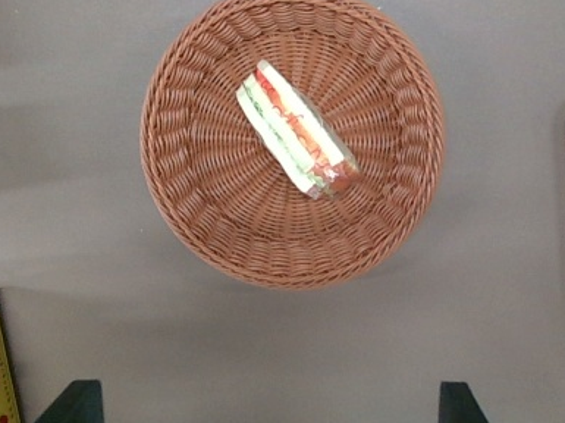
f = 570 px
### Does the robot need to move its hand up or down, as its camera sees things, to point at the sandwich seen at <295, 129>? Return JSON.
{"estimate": "up"}

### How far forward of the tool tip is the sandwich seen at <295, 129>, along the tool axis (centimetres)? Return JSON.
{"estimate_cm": 35.4}

